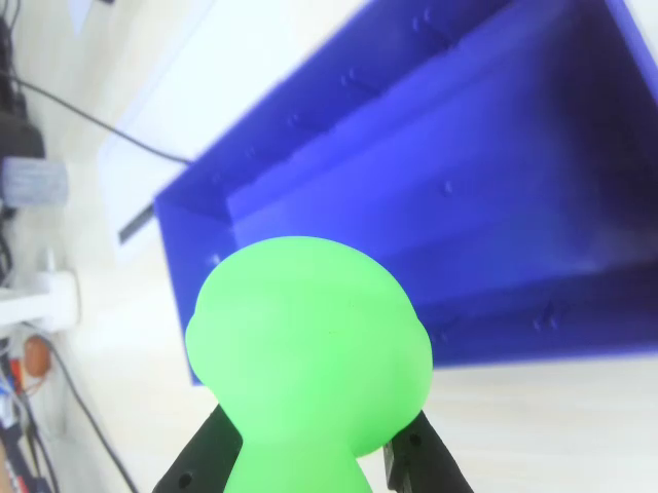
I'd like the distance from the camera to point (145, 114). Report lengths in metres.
0.369 metres
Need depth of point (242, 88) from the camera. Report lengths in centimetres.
26.7 centimetres
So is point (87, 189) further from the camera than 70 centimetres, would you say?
No
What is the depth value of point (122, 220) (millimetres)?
423 millimetres
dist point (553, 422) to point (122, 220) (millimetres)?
435 millimetres
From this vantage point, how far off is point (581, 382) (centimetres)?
14.5 centimetres
